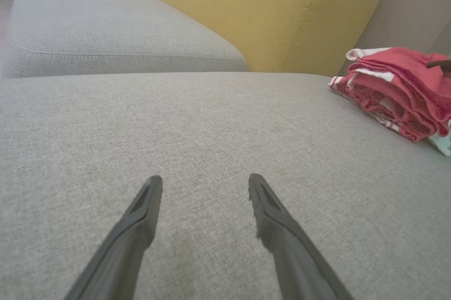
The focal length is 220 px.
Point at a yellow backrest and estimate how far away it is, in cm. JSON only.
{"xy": [292, 27], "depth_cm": 55.7}
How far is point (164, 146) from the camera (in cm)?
16.5
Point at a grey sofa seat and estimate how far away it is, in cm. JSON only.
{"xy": [85, 30], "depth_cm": 43.5}
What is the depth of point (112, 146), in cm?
15.4
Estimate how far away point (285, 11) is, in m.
0.554
